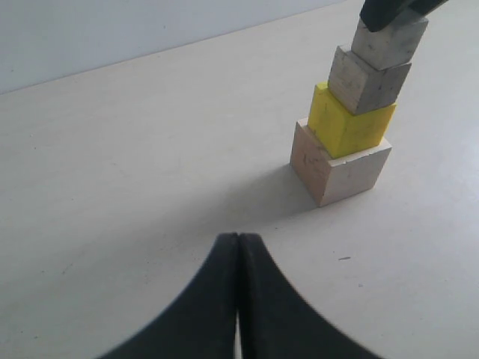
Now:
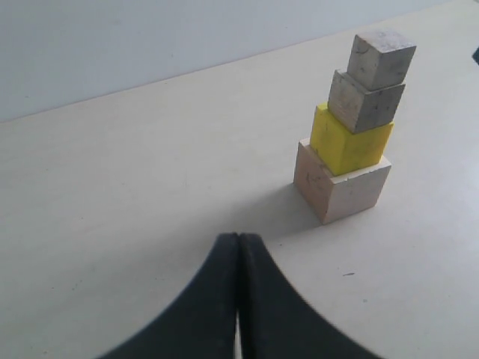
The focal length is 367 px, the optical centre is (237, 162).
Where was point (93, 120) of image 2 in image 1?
[82, 96]
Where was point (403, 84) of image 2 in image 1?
[409, 63]
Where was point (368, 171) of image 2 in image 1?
[368, 154]
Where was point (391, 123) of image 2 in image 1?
[394, 104]
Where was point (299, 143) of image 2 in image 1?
[297, 124]
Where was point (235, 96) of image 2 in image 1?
[231, 71]
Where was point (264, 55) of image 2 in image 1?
[262, 27]
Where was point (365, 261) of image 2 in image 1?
[362, 245]
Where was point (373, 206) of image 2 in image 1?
[371, 188]
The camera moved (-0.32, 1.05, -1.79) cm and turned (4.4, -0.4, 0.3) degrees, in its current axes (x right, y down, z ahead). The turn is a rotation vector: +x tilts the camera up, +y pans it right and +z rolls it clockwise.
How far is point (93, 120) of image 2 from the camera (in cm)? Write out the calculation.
Same point in image 1: (82, 96)
Lens distortion: small
Without the rotation = (82, 96) rotated by (-4.4, 0.4, -0.3) degrees = (86, 126)
Disparity in x = 86 − 93 = -7 px, too small to triangulate
Depth ≈ 62.3 cm
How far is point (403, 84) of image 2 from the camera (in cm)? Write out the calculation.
Same point in image 1: (409, 63)
Lens distortion: small
Without the rotation = (409, 63) rotated by (-4.4, 0.4, -0.3) degrees = (409, 92)
Disparity in y = 92 − 84 = 8 px, too small to triangulate
Depth ≈ 35.4 cm
